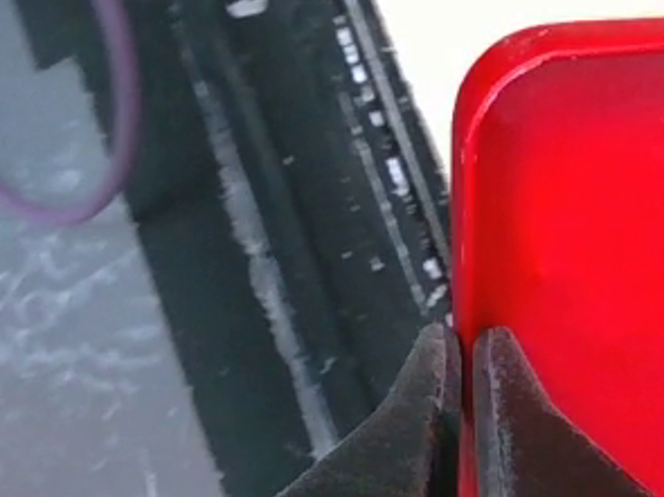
How far back from the lens is point [388, 77]?
A) 0.349 meters B) 0.653 meters C) 2.275 meters D) 1.218 meters
Answer:
A
Is the camera closer to point [608, 210] than to point [39, 115]?
A) No B) Yes
Answer:
B
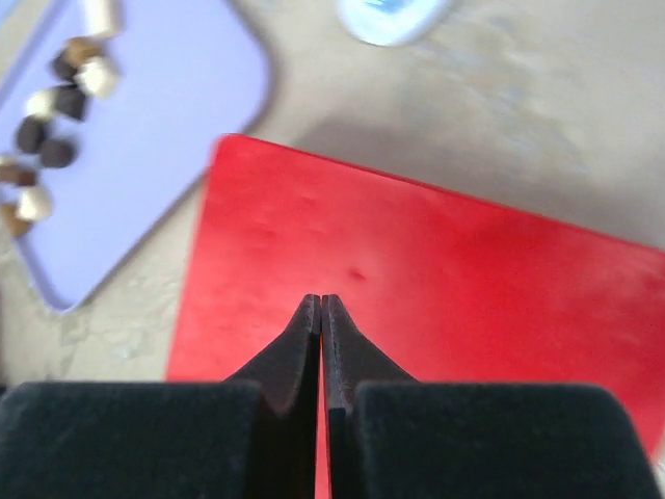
How far back from the lens is point [22, 136]?
A) 0.260 meters B) 0.169 meters C) 0.400 meters
Answer:
C
Is the camera closer to point [417, 209] than to point [138, 369]?
A) Yes B) No
Answer:
A
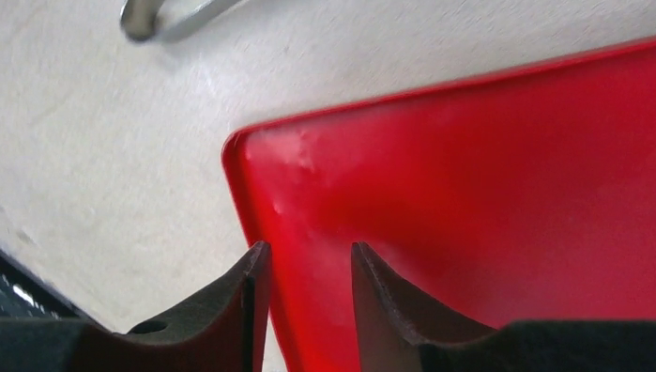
How far back from the lens is point [389, 271]?
A) 0.111 meters B) 0.059 meters
Answer:
A
Is the camera closer to point [158, 224] than to point [636, 67]?
A) No B) Yes
Answer:
A
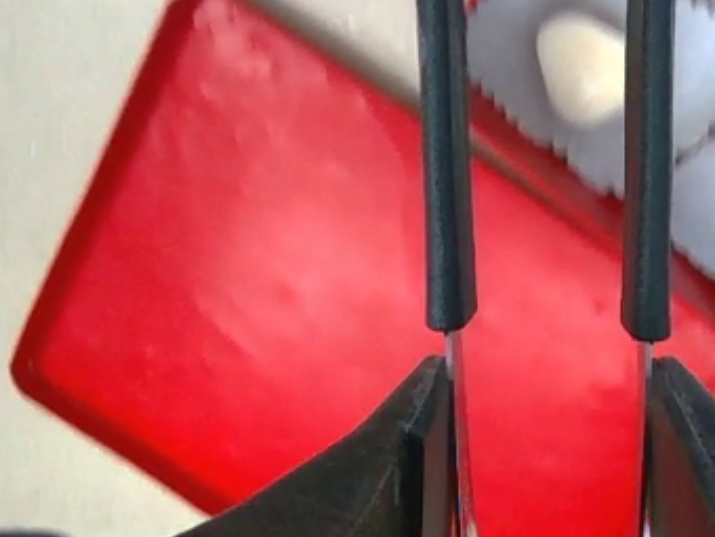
How far back from the lens is point [144, 266]?
A) 0.221 meters B) 0.129 meters C) 0.380 meters D) 0.653 meters
Answer:
C
Is the camera closer to point [173, 217] than to point [686, 314]?
A) No B) Yes
Answer:
A
